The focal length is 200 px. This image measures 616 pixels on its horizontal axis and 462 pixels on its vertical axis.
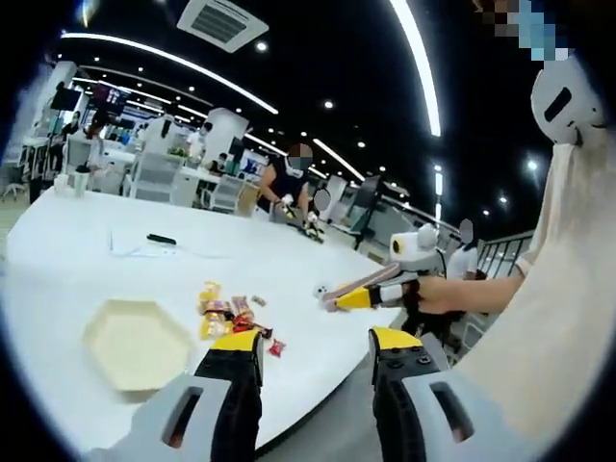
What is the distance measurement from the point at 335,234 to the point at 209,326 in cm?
193.9

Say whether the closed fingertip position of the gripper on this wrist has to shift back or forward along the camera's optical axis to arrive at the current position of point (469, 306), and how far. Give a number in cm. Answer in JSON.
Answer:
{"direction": "forward", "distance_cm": 14.0}

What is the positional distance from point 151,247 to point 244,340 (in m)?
0.650

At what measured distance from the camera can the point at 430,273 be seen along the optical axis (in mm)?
301

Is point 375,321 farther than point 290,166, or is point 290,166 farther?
point 290,166

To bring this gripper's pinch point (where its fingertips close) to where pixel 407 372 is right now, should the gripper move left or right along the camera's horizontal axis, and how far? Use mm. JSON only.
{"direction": "right", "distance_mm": 42}

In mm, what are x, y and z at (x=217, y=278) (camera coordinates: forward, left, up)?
(569, 290, -130)

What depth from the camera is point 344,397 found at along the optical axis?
1.069 ft

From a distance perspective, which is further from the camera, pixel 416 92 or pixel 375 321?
pixel 416 92

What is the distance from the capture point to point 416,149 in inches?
140.03

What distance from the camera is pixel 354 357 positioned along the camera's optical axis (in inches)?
18.44

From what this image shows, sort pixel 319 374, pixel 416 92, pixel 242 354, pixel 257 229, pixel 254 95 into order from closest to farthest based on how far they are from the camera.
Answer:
pixel 242 354 < pixel 319 374 < pixel 257 229 < pixel 416 92 < pixel 254 95

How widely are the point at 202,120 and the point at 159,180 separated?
15.415 ft

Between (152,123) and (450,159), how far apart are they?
15.410ft

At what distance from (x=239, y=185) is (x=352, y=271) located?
8.309 ft

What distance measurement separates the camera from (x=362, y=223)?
2163mm

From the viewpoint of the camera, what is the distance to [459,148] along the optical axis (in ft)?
8.439

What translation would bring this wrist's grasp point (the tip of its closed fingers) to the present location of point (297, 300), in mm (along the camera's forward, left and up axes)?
(533, 43, -165)

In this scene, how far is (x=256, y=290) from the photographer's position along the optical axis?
61.3 centimetres

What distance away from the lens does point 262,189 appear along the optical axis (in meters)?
1.713

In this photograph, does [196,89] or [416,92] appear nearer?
[416,92]

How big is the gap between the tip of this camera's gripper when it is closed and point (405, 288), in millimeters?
212

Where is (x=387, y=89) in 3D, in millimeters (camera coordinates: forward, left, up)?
(2324, -1138, 2206)

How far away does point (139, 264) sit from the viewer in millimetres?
415

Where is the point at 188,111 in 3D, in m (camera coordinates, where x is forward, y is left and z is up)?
(4.369, 3.645, 3.685)

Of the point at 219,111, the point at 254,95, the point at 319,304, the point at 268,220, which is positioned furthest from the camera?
the point at 219,111

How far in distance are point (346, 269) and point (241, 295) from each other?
834 mm
